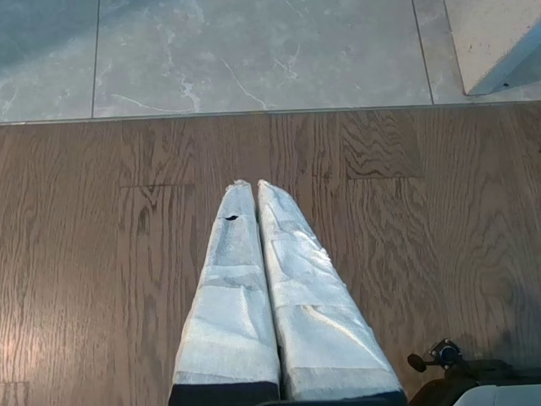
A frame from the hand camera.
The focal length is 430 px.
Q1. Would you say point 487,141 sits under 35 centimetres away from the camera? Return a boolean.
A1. false

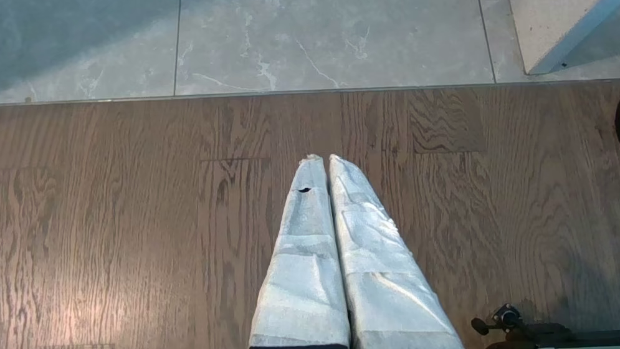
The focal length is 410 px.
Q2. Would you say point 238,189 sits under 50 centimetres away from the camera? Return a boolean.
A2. false

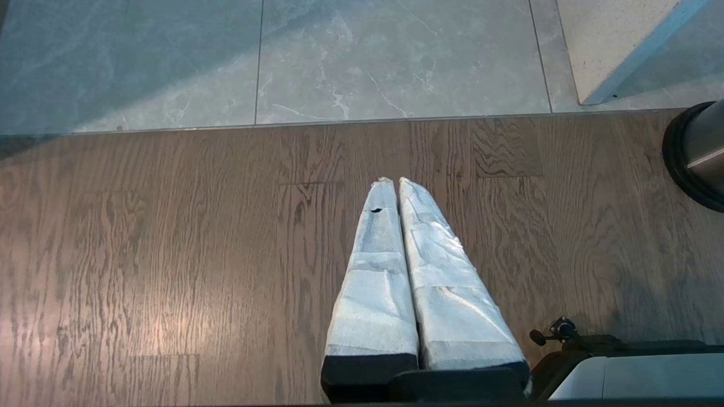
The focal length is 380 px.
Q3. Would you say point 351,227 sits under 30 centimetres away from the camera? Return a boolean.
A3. false

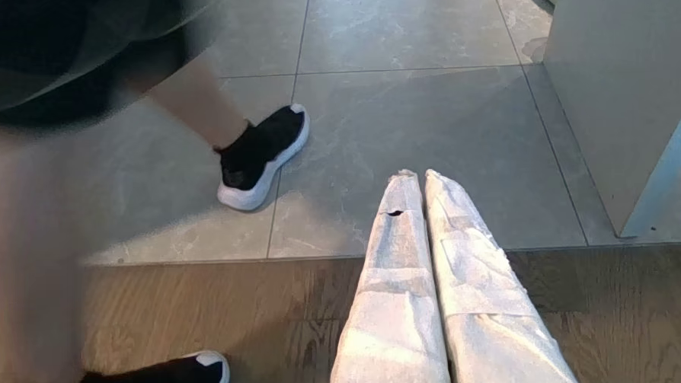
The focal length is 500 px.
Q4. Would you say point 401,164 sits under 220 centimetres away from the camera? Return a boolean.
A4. true

